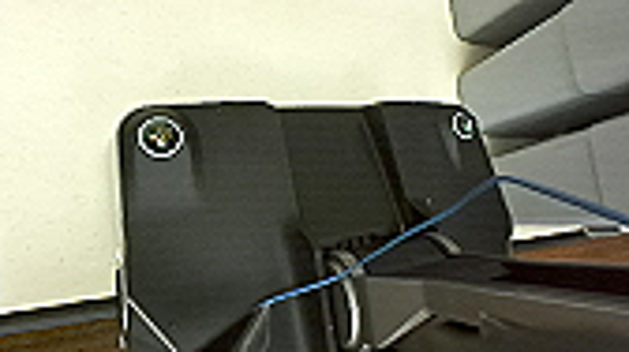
- Camera-wise, pixel (357, 174) or pixel (469, 297), which is closer?
- Pixel (469, 297)
- Camera-wise, pixel (424, 196) or pixel (215, 117), which is closer?
- Pixel (215, 117)
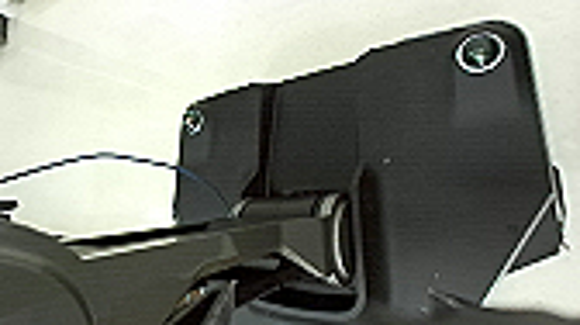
- Camera-wise, pixel (215, 254) or pixel (91, 309), which is closer?
- Pixel (91, 309)
- Camera-wise, pixel (398, 115) or pixel (526, 153), which is closer?
- Pixel (526, 153)
